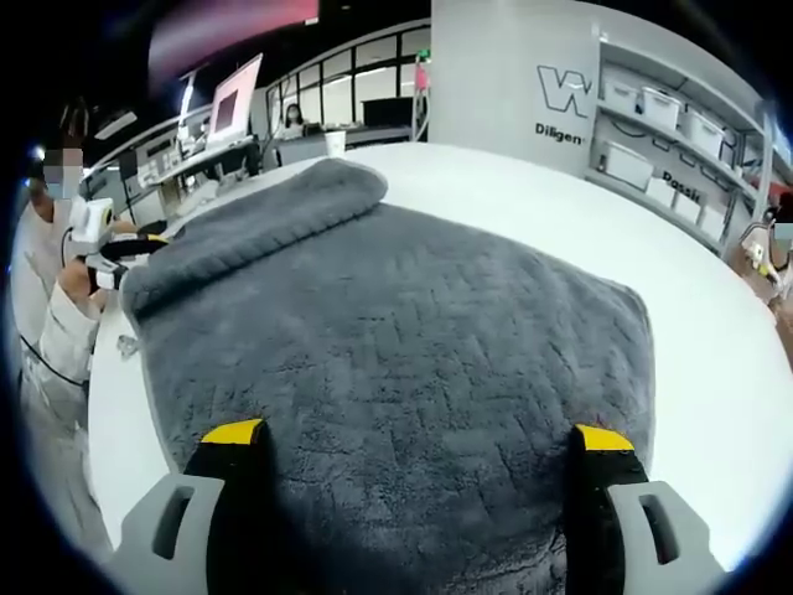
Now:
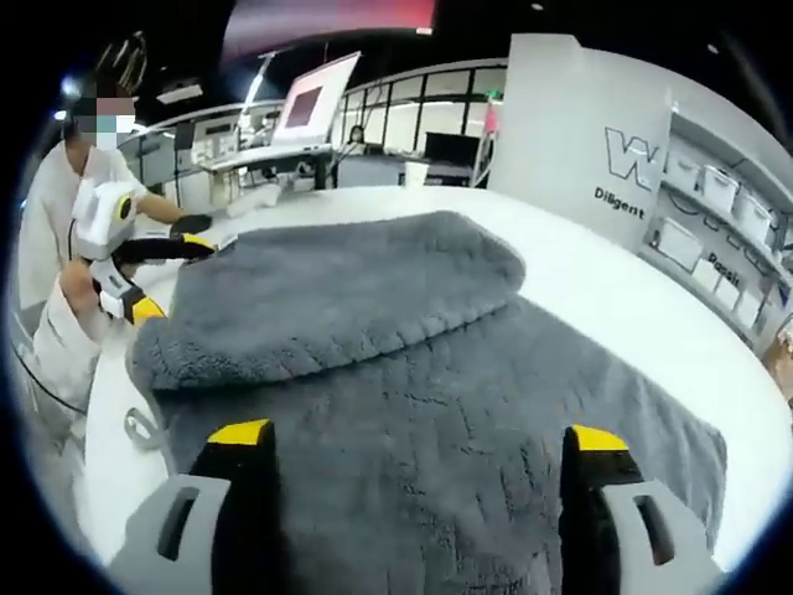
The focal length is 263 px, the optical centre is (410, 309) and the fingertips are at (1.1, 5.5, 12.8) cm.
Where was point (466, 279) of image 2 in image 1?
[337, 200]
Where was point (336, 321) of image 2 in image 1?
[250, 238]
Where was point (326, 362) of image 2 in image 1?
[246, 256]
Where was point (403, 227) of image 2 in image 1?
[298, 180]
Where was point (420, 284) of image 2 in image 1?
[306, 211]
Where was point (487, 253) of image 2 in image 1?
[353, 179]
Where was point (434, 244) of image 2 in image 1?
[318, 184]
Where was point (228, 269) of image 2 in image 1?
[181, 245]
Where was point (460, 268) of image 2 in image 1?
[334, 194]
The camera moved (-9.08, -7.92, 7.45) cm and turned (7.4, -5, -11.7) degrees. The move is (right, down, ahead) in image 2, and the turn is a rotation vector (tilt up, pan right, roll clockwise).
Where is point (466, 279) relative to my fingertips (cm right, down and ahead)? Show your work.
Match in image 1: (337, 200)
Lens distortion: too large to triangulate
Depth ≈ 23.8 cm
Right of the camera = (x - centre x) * depth / focal length = (466 - 410) * 23.8 / 263 = 5.1 cm
Down from the camera = (y - centre y) * depth / focal length = (279 - 309) * 23.8 / 263 = -2.7 cm
Offset = (right, down, depth) - fingertips = (5.1, -2.7, 23.8) - (1.1, 5.5, 12.8) = (4.0, -8.2, 11.0) cm
Is that point where the fingertips would close? no
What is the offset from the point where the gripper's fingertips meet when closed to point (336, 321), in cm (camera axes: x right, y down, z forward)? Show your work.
Match in image 1: (250, 238)
Lens distortion: too large to triangulate
Depth ≈ 17.5 cm
Right of the camera ≈ -5.1 cm
Down from the camera ≈ 0.9 cm
Offset = (right, down, depth) - fingertips = (-5.1, 0.9, 17.5) - (1.1, 5.5, 12.8) = (-6.2, -4.6, 4.7) cm
Is that point where the fingertips would close? no
